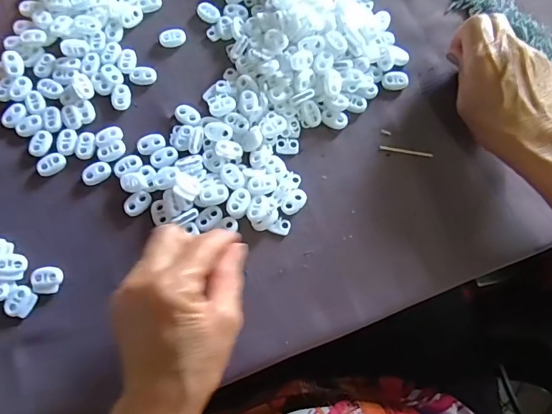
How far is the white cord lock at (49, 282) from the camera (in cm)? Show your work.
Endpoints: (30, 280), (63, 280)
True size: about 2.5 cm
Size in the image = 63 - 30 = 33 px
Focal length: about 450 px
Depth = focal length * true size / size in the image = 450 * 2.5 / 33 = 34.1 cm
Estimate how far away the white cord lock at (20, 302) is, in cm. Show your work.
Endpoints: (29, 287), (9, 317)
True size: about 2.6 cm
Size in the image = sqrt((29 - 9)^2 + (317 - 287)^2) = 36 px
Depth = focal length * true size / size in the image = 450 * 2.6 / 36 = 32.5 cm
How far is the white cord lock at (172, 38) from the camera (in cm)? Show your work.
Endpoints: (158, 38), (186, 38)
True size: about 2.4 cm
Size in the image = 186 - 158 = 28 px
Depth = focal length * true size / size in the image = 450 * 2.4 / 28 = 38.6 cm
